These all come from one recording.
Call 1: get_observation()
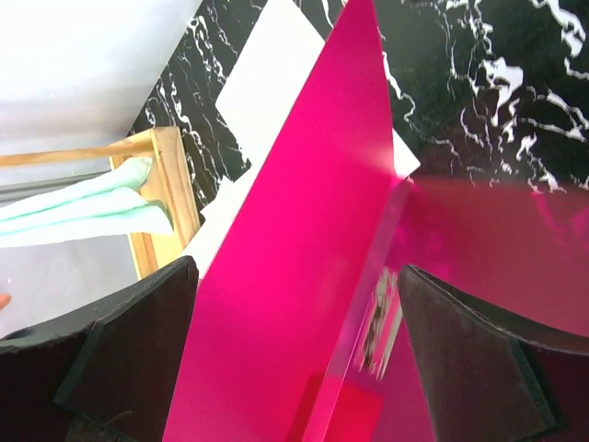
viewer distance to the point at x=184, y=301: 135 millimeters
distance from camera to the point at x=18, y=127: 652 millimeters
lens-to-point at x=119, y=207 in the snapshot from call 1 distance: 617 millimeters
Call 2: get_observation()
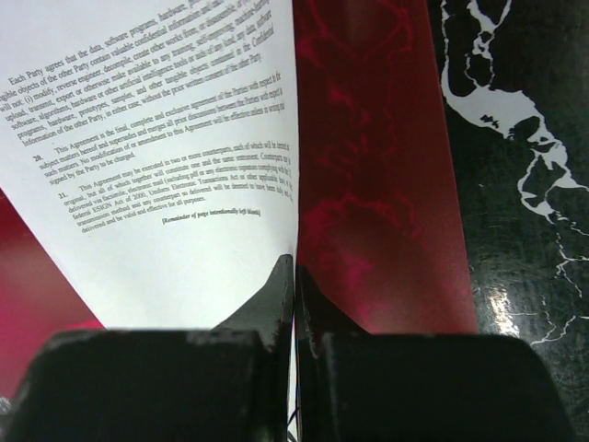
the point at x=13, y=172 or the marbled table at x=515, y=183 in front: the marbled table at x=515, y=183
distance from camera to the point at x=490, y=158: 132 millimeters
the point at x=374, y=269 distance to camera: 175 millimeters
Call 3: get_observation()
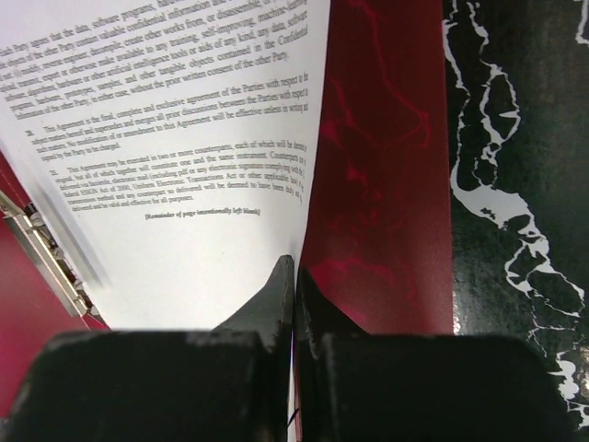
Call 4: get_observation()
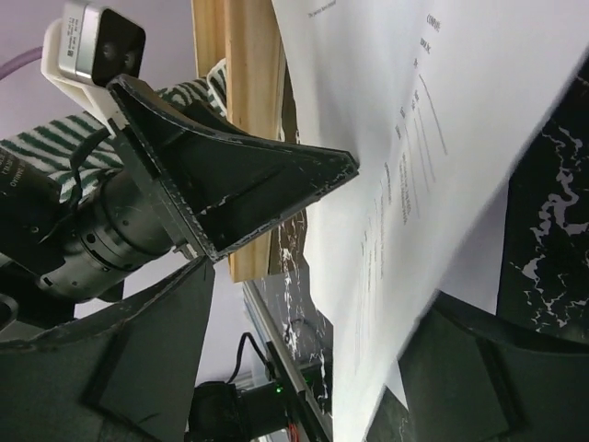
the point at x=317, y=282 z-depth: 340 millimeters
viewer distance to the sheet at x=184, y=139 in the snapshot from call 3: 160 millimeters
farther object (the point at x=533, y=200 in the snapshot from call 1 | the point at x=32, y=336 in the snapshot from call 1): the point at x=533, y=200 in the snapshot from call 1
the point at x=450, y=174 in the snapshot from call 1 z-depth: 367 millimeters
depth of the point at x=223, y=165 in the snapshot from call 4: 179 millimeters
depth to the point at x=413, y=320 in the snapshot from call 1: 131 millimeters
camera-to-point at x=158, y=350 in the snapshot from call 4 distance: 94 millimeters
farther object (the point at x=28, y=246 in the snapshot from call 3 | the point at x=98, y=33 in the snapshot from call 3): the point at x=28, y=246 in the snapshot from call 3
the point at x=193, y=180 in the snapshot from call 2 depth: 174 millimeters
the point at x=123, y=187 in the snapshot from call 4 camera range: 205 millimeters
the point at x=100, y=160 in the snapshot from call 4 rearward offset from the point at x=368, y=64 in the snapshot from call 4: 209 millimeters
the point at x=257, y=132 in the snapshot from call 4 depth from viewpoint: 363 millimeters
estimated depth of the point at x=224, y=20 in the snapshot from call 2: 133 millimeters
